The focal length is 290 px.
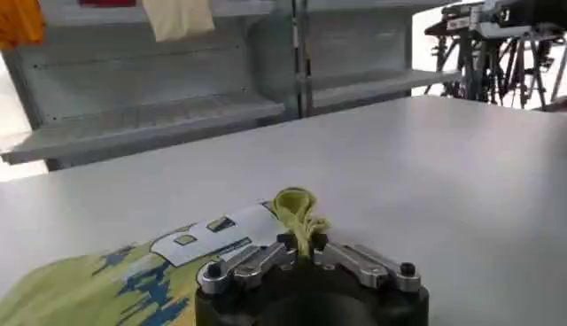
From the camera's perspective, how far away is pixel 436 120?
0.611m

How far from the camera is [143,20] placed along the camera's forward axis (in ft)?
2.914

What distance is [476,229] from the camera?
28.2 centimetres

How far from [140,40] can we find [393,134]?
112.8 cm

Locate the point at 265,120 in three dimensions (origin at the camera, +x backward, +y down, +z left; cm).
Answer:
(-143.7, -22.4, 9.4)

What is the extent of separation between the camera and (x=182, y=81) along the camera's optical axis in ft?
4.337

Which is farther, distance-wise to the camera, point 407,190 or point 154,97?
point 154,97

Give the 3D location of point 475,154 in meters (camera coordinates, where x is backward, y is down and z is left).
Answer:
(-0.440, -0.018, -0.290)

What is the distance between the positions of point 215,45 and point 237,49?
0.104 metres

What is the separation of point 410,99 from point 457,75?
0.934 meters

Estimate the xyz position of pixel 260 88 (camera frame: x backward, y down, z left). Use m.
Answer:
(-1.380, -0.370, 0.115)

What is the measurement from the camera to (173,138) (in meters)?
1.331

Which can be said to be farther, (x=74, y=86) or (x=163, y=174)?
(x=74, y=86)

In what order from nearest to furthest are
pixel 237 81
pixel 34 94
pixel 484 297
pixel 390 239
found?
pixel 484 297, pixel 390 239, pixel 34 94, pixel 237 81

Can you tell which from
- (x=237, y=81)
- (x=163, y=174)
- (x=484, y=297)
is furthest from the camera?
(x=237, y=81)

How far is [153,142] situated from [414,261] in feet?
4.169

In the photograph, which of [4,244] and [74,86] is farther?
[74,86]

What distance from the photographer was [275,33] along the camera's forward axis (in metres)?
1.095

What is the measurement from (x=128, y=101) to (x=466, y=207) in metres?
1.324

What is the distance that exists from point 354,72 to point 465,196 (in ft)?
4.897

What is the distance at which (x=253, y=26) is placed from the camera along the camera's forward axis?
1.280 meters

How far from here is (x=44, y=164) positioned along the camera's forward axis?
3.898 feet

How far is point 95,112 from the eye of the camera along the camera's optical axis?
4.008ft
